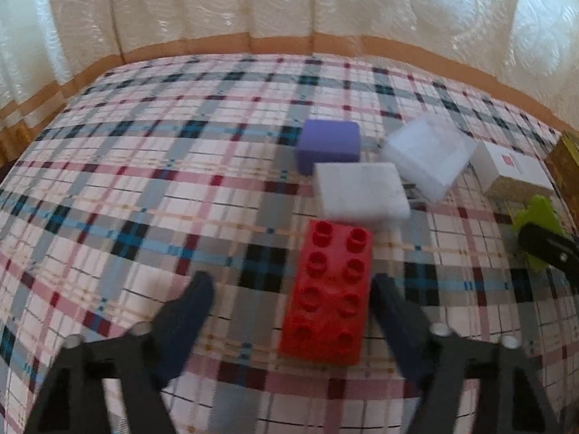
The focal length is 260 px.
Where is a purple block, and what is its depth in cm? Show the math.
Position in the image: (328, 143)
Opposite edges: (295, 146), (360, 150)
Apparent span = √((360 − 295)² + (150 − 146)²) = 65 px
Physical span ≈ 4.0 cm
Depth = focal length × physical span / apparent span = 260 × 4.0 / 65 = 16.0 cm
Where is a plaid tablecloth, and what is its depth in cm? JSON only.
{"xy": [127, 173], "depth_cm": 16.9}
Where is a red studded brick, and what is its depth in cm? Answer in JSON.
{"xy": [328, 293], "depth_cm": 10.1}
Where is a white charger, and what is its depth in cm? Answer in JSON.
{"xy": [360, 190], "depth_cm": 13.1}
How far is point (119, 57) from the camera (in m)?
0.32
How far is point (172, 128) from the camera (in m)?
0.20
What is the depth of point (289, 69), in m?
0.28
